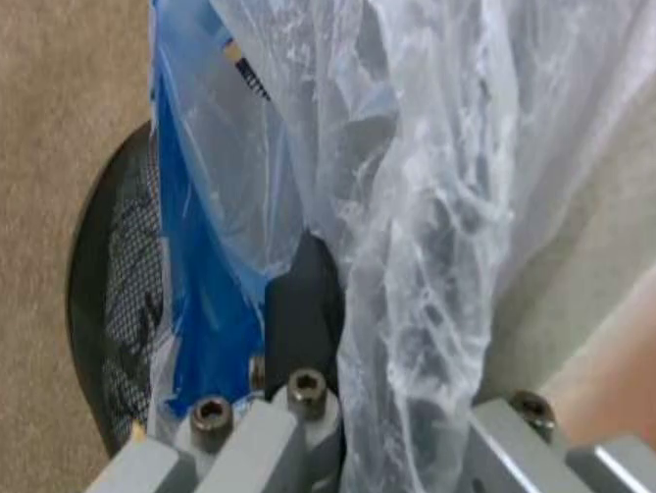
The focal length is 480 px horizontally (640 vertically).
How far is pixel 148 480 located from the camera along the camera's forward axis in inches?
2.82

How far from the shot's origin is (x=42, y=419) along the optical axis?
377mm

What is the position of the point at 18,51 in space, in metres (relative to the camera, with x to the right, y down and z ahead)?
(-0.306, -0.145, 0.452)

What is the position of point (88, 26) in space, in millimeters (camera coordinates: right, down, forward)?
(-254, -176, 494)

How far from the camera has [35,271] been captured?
0.405 metres

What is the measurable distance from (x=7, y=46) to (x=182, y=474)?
0.502 m

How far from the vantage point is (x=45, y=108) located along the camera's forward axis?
0.449m

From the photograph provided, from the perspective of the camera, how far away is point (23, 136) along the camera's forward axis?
43.1 centimetres

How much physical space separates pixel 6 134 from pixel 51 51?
0.274 ft

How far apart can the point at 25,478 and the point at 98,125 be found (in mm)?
257

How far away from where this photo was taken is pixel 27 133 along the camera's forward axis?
1.424ft

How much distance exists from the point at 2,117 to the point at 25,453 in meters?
0.235

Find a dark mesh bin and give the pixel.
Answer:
[112, 308]

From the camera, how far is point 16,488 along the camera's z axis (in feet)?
1.164

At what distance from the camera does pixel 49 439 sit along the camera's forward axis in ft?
1.229
